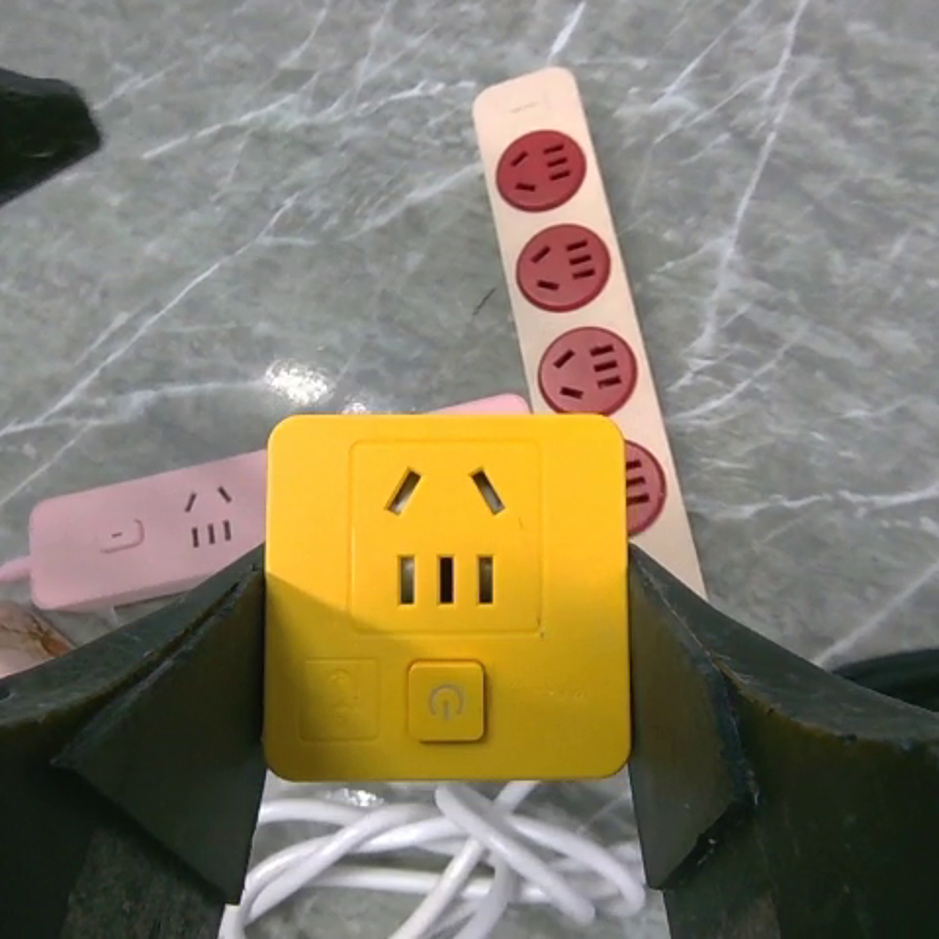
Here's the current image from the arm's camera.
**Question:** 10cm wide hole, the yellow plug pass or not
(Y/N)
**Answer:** Y

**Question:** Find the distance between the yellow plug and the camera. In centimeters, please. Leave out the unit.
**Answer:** 12.3

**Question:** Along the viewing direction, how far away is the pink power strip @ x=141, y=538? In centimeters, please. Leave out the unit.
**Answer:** 29.3

